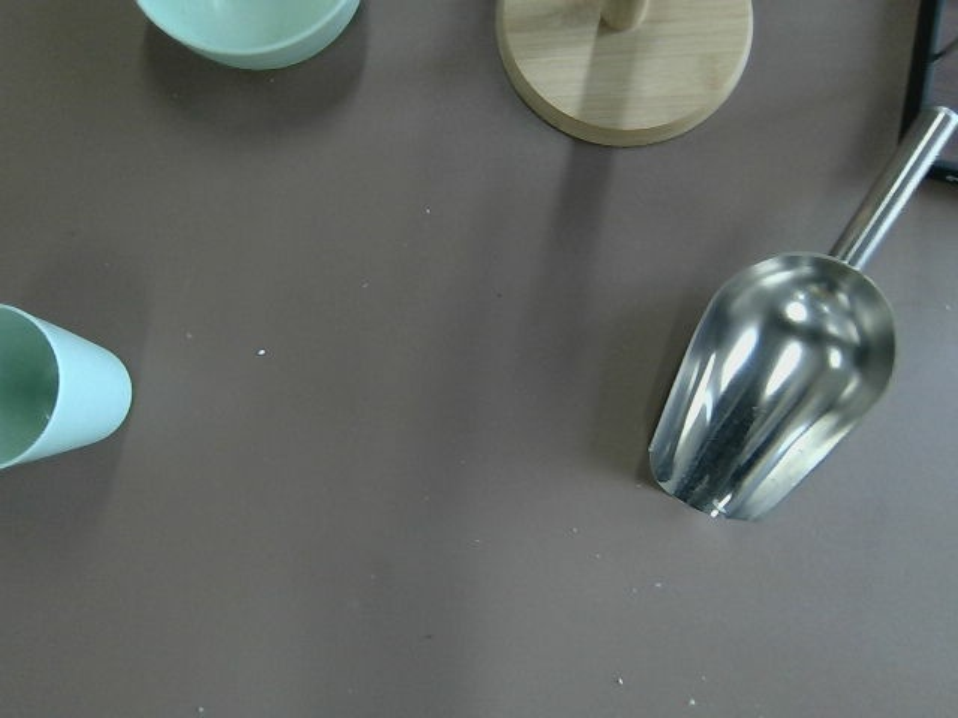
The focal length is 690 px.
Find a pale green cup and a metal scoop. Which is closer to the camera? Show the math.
Pale green cup: pixel (65, 388), depth ≈ 32.4 cm
Metal scoop: pixel (789, 355), depth ≈ 37.1 cm
Comparison: 32.4 < 37.1
Answer: pale green cup
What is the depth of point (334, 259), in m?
0.404
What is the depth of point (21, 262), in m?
0.409
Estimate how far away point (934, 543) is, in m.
0.380
